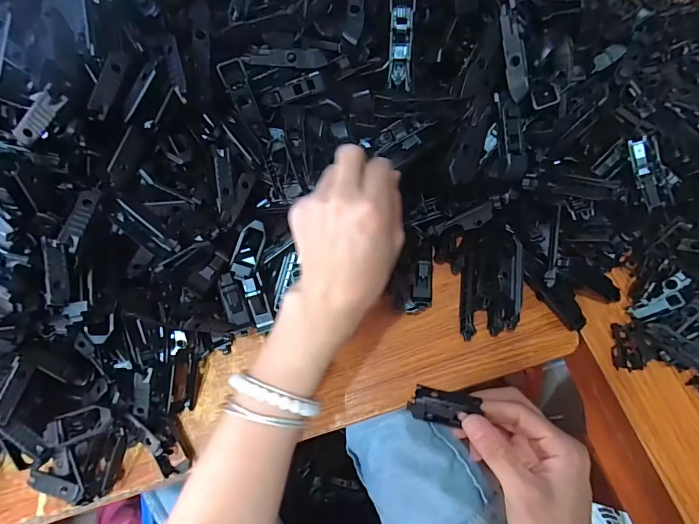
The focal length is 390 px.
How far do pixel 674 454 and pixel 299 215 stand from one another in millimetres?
341

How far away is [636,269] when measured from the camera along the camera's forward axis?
0.356 metres

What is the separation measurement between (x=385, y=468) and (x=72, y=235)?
36.3 centimetres

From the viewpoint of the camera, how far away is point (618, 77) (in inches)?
13.23

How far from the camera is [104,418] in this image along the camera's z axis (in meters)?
0.279

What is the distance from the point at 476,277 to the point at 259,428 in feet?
0.709

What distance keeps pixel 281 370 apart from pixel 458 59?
27.2 cm

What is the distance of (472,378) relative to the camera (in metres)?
0.330

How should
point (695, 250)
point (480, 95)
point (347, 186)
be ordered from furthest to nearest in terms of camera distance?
1. point (695, 250)
2. point (480, 95)
3. point (347, 186)

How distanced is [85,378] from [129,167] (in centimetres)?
17.7

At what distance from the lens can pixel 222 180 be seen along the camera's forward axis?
29.5 centimetres

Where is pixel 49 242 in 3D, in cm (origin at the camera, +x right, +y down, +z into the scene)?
(-19.8, -1.3, 25.7)

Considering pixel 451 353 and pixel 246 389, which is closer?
pixel 246 389

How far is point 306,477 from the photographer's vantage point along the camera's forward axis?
63.2cm

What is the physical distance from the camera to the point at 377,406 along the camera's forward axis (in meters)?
0.321

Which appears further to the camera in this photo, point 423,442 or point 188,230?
point 423,442

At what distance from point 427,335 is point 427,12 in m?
0.273

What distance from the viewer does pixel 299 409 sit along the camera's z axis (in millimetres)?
243

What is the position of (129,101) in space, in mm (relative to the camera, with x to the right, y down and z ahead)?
(-148, -108, 263)

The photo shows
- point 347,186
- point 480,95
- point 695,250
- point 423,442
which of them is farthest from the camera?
point 423,442

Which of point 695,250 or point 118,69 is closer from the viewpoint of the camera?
point 118,69

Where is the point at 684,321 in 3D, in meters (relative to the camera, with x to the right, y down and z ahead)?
(0.274, 0.049, 0.315)

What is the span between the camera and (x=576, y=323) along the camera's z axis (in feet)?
1.093
